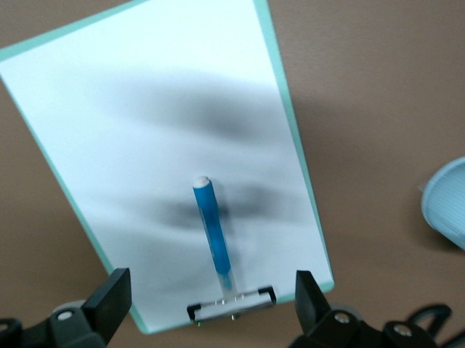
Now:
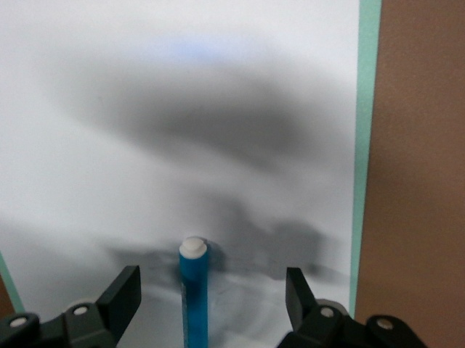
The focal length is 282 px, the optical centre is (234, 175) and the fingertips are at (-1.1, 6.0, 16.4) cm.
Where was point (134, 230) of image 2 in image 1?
[162, 182]
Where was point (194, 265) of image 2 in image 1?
[204, 194]
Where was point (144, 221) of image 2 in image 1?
[167, 174]
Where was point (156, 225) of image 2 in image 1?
[175, 175]
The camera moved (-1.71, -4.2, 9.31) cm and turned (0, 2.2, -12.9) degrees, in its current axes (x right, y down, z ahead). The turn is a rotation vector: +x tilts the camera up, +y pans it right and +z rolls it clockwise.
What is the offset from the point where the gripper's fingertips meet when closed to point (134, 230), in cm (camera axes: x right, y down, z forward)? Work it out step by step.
Same point in image 1: (162, 182)
Lens distortion: small
Without the rotation = (162, 182) rotated by (0, -2.2, 12.9) degrees = (151, 164)
Parallax in y = 164 − 230 = -66 px
Pixels from centre = 164 − 175 = -11 px
Depth = (focal length × move down − pixels from centre × move ahead) ÷ parallax = (282 × (-4.2) − (-11) × 9.31) ÷ (-66) = (-1184.4 − (-102.41)) ÷ (-66) = -1081.99 ÷ (-66) = 16.4 cm
Right of the camera = (x − centre x) × depth ÷ focal length = (134 − 234) × 16.4 ÷ 282 = -5.8 cm
Down from the camera = (y − centre y) × depth ÷ focal length = (230 − 175) × 16.4 ÷ 282 = 3.2 cm
From the fingertips = (right, down, depth) − fingertips = (-5.8, 3.2, 16.4) − (-1.1, 6.0, 16.4) = (-4.7, -2.8, 0.0) cm
If I closed now, would that point be between the fingertips? no
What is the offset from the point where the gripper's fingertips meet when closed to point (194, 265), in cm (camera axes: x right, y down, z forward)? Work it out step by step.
Same point in image 1: (204, 194)
Lens distortion: small
Without the rotation = (204, 194) rotated by (0, -2.2, 12.9) degrees = (190, 186)
Parallax in y = 186 − 265 = -79 px
Pixels from centre = 186 − 175 = 11 px
Depth = (focal length × move down − pixels from centre × move ahead) ÷ parallax = (282 × (-4.2) − 11 × 9.31) ÷ (-79) = (-1184.4 − 102.41) ÷ (-79) = -1286.81 ÷ (-79) = 16.3 cm
Right of the camera = (x − centre x) × depth ÷ focal length = (194 − 234) × 16.3 ÷ 282 = -2.3 cm
Down from the camera = (y − centre y) × depth ÷ focal length = (265 − 175) × 16.3 ÷ 282 = 5.2 cm
From the fingertips = (right, down, depth) − fingertips = (-2.3, 5.2, 16.3) − (-1.1, 6.0, 16.4) = (-1.2, -0.8, -0.1) cm
If I closed now, would that point be between the fingertips? yes
